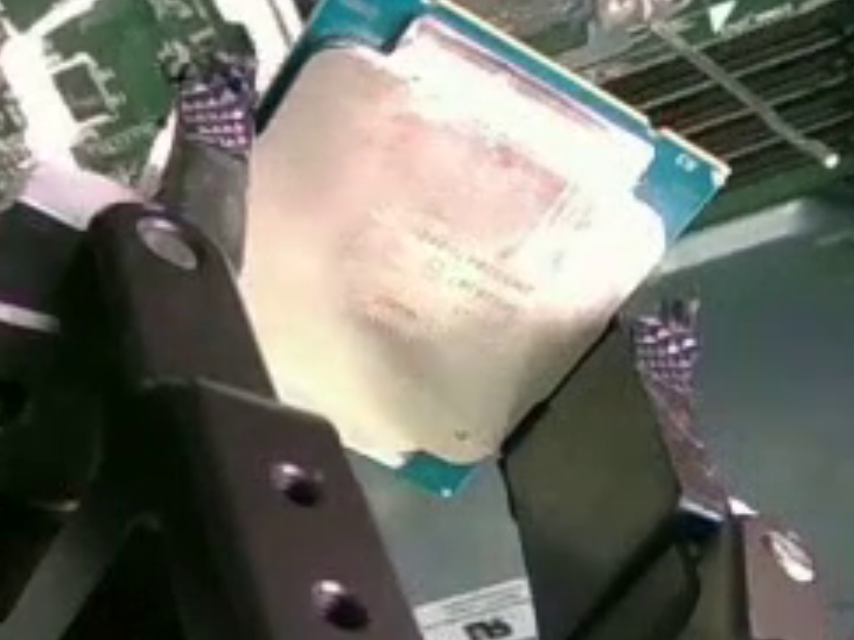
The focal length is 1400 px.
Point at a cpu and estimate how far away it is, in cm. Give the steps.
Location: (470, 232)
Edge pixels: (257, 140), (592, 337)
Size in the image = sqrt((592 - 257)^2 + (337 - 140)^2) = 389 px
Physical size: about 4.1 cm
Distance = focal length * physical size / size in the image = 1400 * 4.1 / 389 = 14.8 cm
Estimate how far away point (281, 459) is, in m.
0.088
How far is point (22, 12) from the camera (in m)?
0.320
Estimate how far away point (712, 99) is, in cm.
32.5
